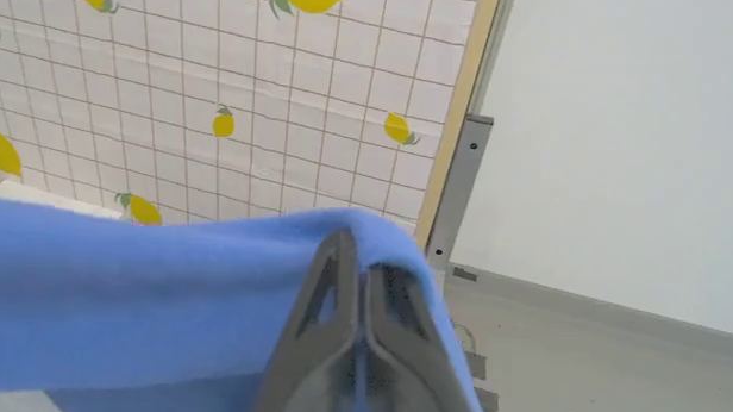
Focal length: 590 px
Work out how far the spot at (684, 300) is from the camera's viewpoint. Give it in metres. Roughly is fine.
1.04 m

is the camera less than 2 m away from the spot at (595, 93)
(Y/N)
Y

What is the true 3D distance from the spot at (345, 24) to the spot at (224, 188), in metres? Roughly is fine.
0.32 m

